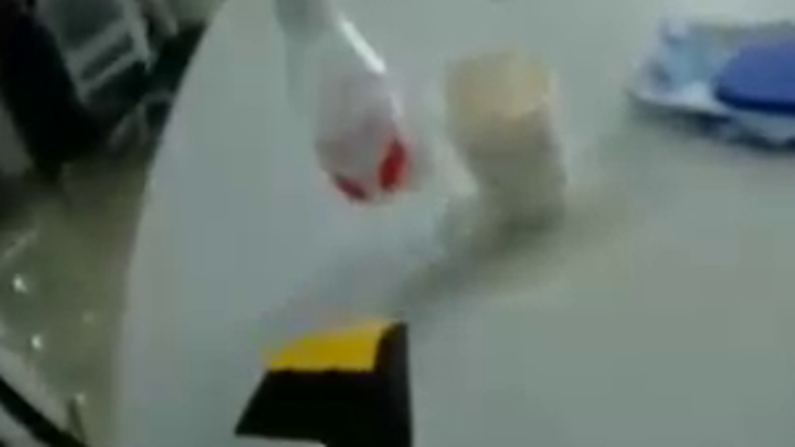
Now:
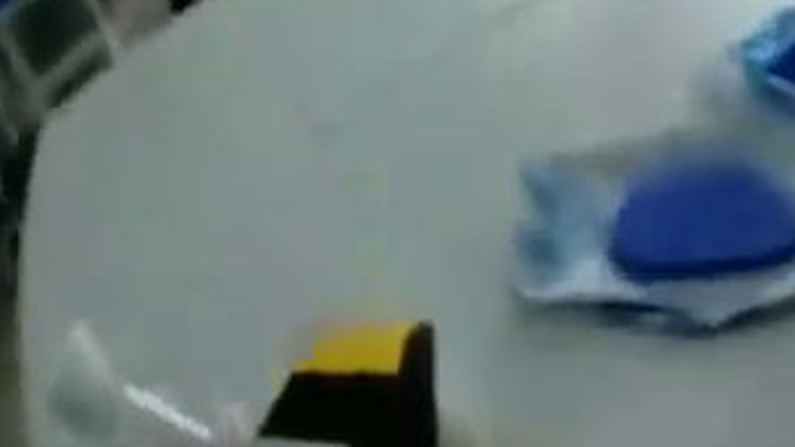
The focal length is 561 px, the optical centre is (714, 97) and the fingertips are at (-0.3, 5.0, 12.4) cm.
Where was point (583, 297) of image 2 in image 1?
[688, 107]
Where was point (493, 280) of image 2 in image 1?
[622, 94]
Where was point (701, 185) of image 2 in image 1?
out of view
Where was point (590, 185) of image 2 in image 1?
[711, 41]
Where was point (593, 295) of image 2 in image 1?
[696, 107]
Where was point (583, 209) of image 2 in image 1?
[701, 54]
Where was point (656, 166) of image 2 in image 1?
[765, 38]
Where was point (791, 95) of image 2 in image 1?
out of view
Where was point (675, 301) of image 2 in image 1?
[755, 122]
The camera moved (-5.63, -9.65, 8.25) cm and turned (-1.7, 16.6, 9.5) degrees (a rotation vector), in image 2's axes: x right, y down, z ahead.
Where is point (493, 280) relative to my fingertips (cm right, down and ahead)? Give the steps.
In image 1: (622, 94)
Lens distortion: too large to triangulate
Depth by eye ~ 28.9 cm
Right of the camera ~ -12.5 cm
Down from the camera ~ 10.4 cm
From the fingertips = (right, down, depth) - fingertips = (-12.5, 10.4, 28.9) - (-0.3, 5.0, 12.4) = (-12.2, 5.4, 16.5) cm
Between the fingers? no
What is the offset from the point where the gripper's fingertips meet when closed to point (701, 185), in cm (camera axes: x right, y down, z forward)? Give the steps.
In image 1: out of view, so can't triangulate
Depth by eye ~ 32.9 cm
Right of the camera = (x - centre x) * depth / focal length = (701 - 714) * 32.9 / 561 = -0.8 cm
Down from the camera = (y - centre y) * depth / focal length = (185 - 97) * 32.9 / 561 = 5.2 cm
From the fingertips = (right, down, depth) - fingertips = (-0.8, 5.2, 32.9) - (-0.3, 5.0, 12.4) = (-0.5, 0.2, 20.5) cm
Between the fingers? no
